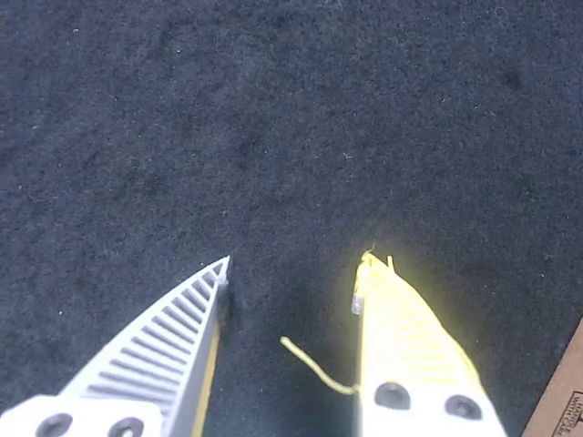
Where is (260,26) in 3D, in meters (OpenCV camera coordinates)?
(-0.009, -0.088, 0.196)

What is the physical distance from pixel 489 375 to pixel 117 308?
0.16m

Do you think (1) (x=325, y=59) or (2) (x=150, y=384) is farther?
(1) (x=325, y=59)

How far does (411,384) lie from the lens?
3.15 inches

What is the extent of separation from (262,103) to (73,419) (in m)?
0.15

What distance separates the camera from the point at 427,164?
0.633 feet

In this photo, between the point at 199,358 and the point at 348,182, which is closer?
the point at 199,358

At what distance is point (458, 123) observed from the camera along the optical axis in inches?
7.86

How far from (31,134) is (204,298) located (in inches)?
4.44

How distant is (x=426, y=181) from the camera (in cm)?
19.1

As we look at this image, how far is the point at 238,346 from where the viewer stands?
16.5cm

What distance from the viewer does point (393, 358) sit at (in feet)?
0.30

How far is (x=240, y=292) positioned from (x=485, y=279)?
0.357ft

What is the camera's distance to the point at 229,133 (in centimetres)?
18.3

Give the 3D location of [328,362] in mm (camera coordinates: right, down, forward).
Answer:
(19, 60, 168)

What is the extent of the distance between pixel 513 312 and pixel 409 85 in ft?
0.38

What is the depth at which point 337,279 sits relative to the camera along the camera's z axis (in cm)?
17.6

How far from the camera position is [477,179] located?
0.639 ft

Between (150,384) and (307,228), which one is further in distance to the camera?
(307,228)

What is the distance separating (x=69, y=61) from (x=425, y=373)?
0.597ft

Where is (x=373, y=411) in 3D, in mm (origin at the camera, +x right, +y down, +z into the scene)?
(17, 36, 75)
